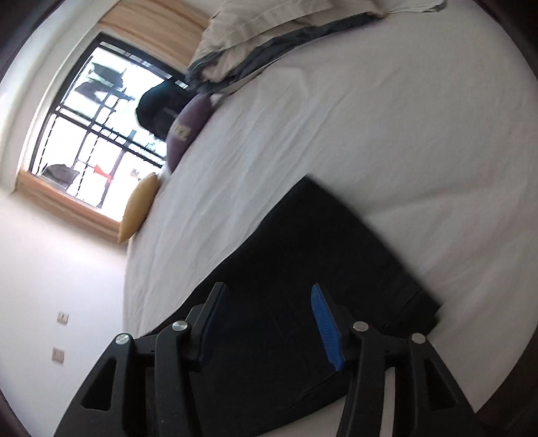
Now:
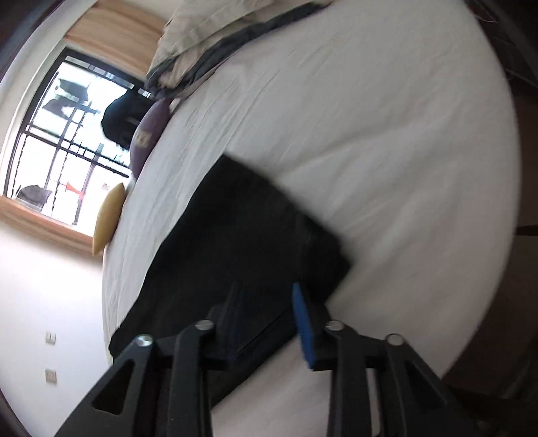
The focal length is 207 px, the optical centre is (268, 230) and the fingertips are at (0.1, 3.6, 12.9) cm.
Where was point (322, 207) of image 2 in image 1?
[417, 260]
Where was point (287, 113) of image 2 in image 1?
[371, 141]
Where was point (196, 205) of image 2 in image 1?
[271, 227]
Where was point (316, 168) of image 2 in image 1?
[411, 215]
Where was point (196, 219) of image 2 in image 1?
[269, 242]
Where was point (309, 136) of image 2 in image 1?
[401, 175]
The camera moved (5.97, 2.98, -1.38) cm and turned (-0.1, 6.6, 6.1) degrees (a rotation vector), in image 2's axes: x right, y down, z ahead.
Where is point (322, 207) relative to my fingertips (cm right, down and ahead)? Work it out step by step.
In image 1: (417, 260)
Lens distortion: too large to triangulate
Estimated depth ≈ 15.6 cm
Right of the camera = (x − centre x) × depth / focal length = (322 − 268) × 15.6 / 207 = 4.1 cm
Down from the camera = (y − centre y) × depth / focal length = (207 − 230) × 15.6 / 207 = -1.7 cm
From the fingertips = (right, down, depth) − fingertips = (4.1, -1.7, 15.6) − (0.1, 3.6, 12.9) = (4.0, -5.3, 2.7) cm
Would closing now pinch that exact spot? no
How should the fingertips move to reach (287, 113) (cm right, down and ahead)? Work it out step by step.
In image 1: (371, 141)
Lens distortion: too large to triangulate
Estimated depth ≈ 22.1 cm
Right of the camera ≈ 2.3 cm
Down from the camera ≈ -14.2 cm
From the fingertips = (right, down, depth) − fingertips = (2.3, -14.2, 22.1) − (0.1, 3.6, 12.9) = (2.2, -17.8, 9.2) cm
Would closing now pinch that exact spot? no
